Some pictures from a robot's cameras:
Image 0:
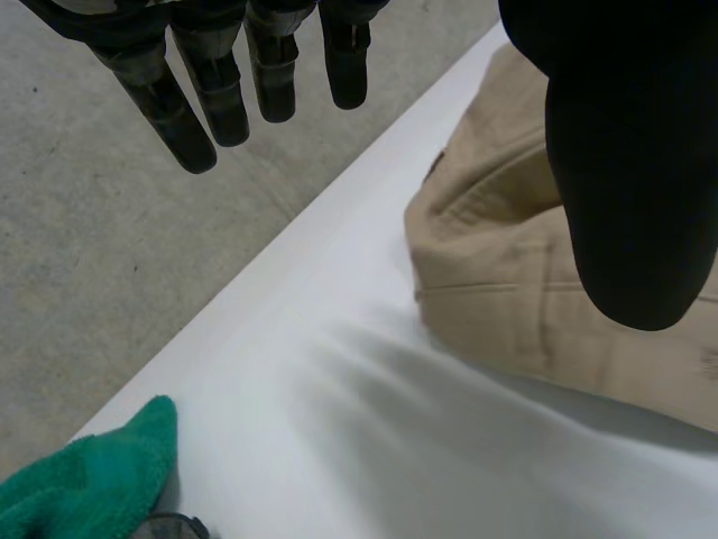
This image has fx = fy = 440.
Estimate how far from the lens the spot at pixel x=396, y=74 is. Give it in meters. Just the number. 0.721
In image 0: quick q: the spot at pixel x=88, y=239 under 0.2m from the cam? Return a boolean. False
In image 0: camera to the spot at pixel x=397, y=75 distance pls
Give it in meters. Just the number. 0.723
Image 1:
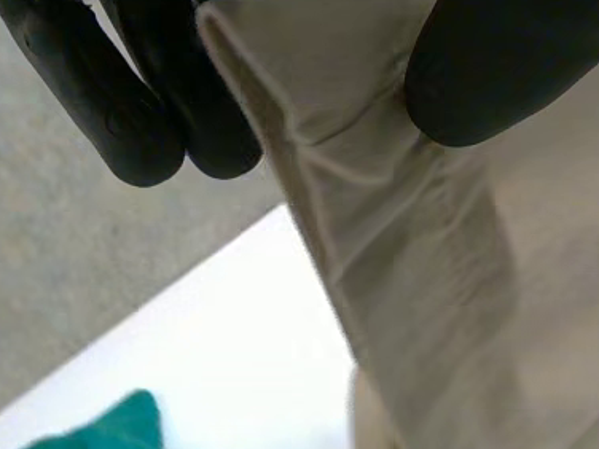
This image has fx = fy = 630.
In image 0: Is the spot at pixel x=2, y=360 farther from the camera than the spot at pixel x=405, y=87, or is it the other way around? spot at pixel x=405, y=87
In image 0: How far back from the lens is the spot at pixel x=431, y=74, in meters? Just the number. 0.756
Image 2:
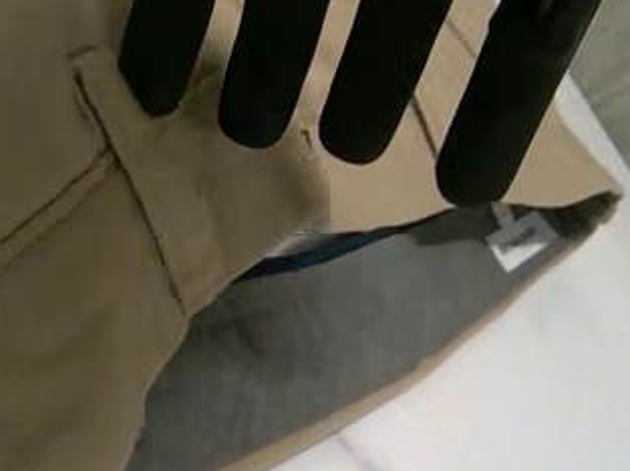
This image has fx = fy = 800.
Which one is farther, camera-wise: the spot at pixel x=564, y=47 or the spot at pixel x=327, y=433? spot at pixel x=327, y=433
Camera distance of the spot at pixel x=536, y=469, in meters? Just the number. 0.274
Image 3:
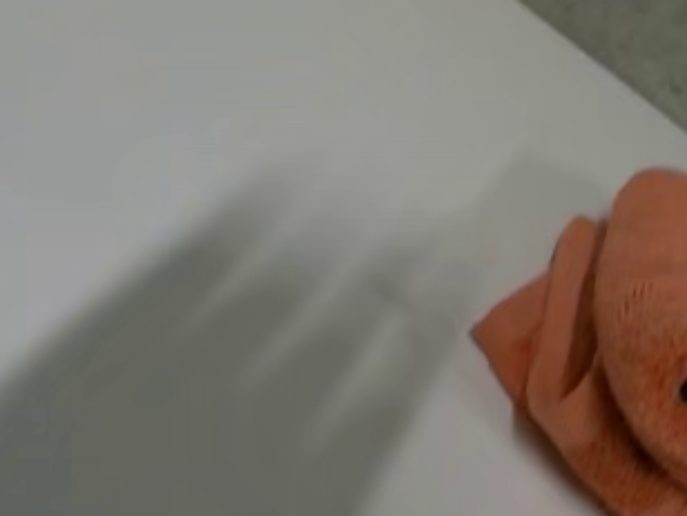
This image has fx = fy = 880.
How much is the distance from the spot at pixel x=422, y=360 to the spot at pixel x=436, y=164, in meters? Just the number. 0.123
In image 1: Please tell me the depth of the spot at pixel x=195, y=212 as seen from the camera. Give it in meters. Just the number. 0.742
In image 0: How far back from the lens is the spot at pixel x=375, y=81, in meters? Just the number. 0.697
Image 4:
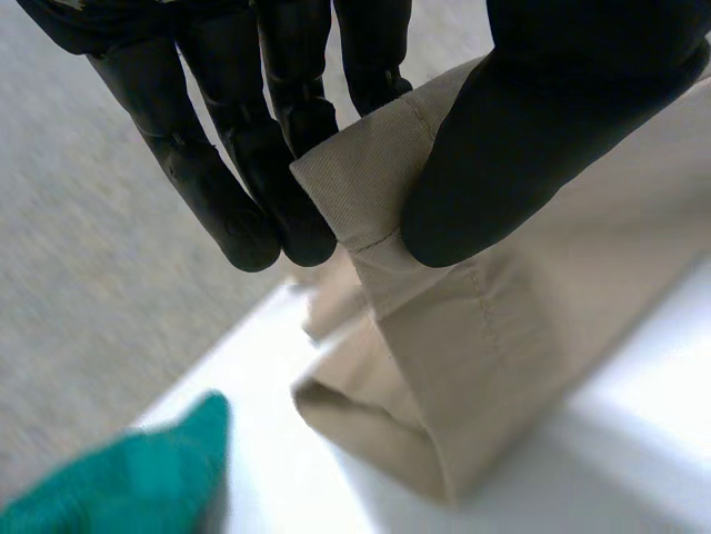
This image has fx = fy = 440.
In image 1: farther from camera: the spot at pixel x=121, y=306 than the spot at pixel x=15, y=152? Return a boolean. True
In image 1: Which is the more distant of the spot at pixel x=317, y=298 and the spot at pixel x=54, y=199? spot at pixel x=54, y=199
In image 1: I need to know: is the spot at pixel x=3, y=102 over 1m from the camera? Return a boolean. False
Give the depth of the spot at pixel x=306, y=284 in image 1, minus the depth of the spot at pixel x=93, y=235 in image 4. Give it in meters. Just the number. 0.142
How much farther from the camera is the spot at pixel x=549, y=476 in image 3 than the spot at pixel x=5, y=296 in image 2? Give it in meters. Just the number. 0.171
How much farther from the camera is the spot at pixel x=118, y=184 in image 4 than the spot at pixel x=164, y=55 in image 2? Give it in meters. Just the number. 0.316
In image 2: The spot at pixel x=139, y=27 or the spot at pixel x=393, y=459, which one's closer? spot at pixel x=139, y=27
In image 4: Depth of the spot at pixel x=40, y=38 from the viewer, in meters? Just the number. 0.420
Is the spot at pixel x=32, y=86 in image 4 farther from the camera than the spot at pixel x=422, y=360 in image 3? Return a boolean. True
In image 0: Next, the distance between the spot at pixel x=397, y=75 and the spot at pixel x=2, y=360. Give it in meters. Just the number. 0.663
